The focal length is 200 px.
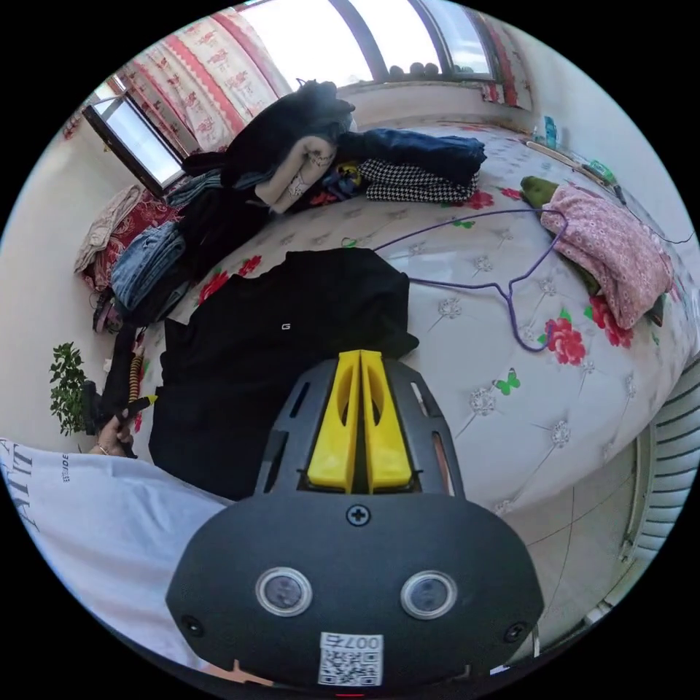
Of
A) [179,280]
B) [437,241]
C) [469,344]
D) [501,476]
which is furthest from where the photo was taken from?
[179,280]

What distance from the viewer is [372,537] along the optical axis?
0.039 meters

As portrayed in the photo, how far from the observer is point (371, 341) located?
0.856ft

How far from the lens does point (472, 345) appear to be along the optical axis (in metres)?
0.250

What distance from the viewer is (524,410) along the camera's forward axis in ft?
0.644

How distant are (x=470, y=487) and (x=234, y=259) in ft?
2.688

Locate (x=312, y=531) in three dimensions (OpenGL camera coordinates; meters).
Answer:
(-0.010, -0.045, -0.040)

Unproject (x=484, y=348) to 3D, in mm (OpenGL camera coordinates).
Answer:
(180, 12, -244)

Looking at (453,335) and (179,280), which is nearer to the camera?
(453,335)

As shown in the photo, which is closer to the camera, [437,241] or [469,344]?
[469,344]

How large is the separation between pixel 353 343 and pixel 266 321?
196 mm

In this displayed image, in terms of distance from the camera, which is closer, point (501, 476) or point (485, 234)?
point (501, 476)

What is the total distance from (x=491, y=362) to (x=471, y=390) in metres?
0.049

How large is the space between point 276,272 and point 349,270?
21.1cm

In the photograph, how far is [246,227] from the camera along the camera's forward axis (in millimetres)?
580

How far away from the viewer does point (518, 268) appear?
27.0cm

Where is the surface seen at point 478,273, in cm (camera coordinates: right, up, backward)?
(21.4, 14.2, -28.9)

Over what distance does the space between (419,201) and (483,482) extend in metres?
0.589

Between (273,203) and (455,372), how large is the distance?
2.207 ft

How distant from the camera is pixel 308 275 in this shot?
0.364 metres

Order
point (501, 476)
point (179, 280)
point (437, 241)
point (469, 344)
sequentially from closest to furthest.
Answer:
point (501, 476) → point (469, 344) → point (437, 241) → point (179, 280)

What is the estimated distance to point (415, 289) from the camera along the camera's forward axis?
0.312 metres

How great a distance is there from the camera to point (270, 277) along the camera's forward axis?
1.426 ft
